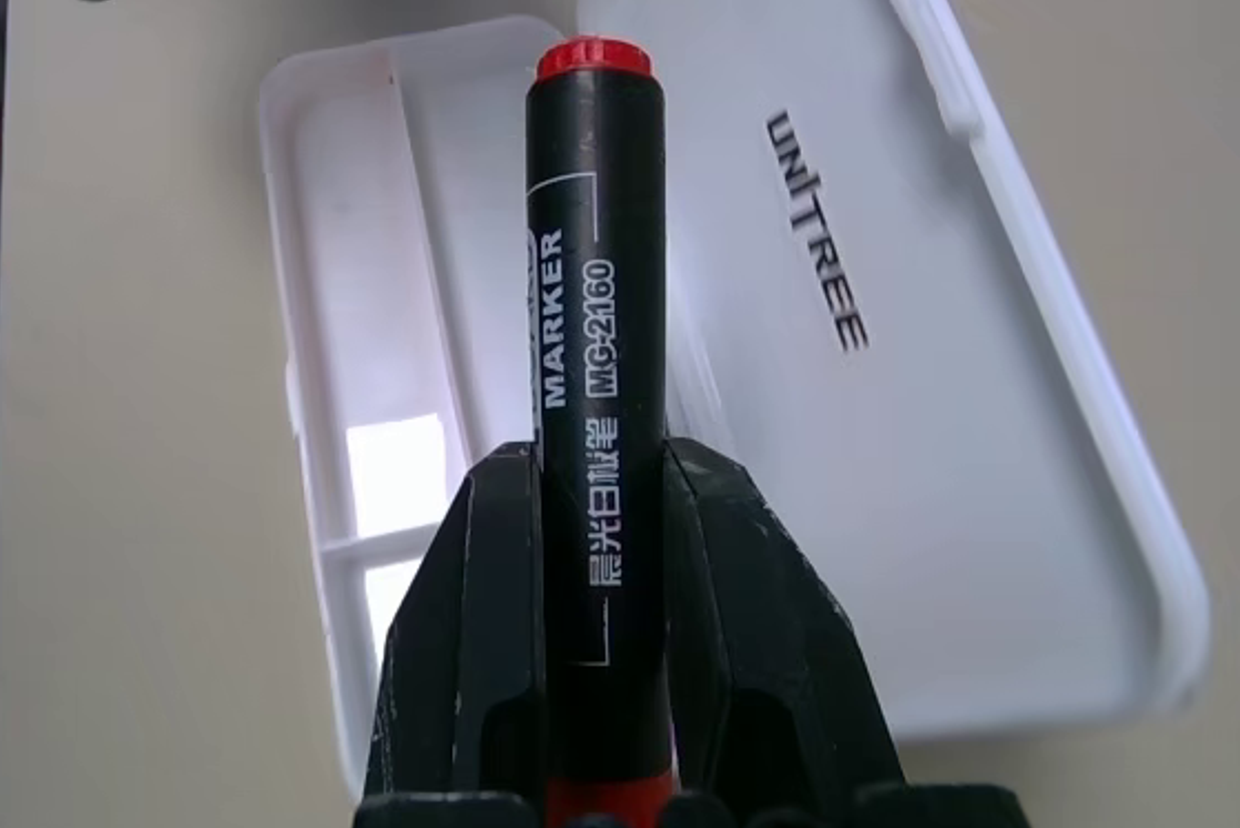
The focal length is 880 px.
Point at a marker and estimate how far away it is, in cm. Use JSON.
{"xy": [595, 98], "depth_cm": 11.4}
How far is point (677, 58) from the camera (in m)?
0.206
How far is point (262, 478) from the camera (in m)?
0.212
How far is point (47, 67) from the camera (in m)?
0.252
